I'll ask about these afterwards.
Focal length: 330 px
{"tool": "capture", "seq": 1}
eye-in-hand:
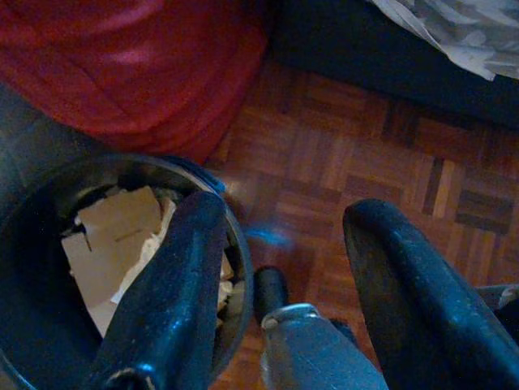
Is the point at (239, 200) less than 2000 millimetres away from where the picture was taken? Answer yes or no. yes
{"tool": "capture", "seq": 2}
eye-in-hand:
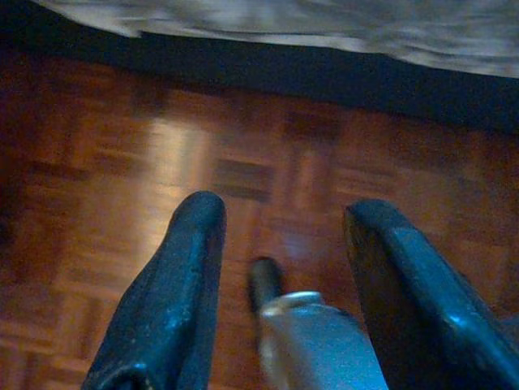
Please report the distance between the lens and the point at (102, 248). 650 millimetres
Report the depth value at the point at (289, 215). 666 millimetres
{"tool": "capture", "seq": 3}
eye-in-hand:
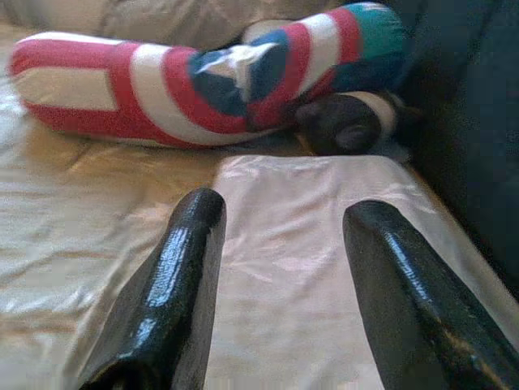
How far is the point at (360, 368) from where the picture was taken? 303 millimetres
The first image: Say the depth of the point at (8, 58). 237 millimetres
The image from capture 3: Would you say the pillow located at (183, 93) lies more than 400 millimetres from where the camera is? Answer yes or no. yes
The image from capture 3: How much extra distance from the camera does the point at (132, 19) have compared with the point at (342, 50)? 412 millimetres
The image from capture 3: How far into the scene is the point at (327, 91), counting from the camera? 695 millimetres
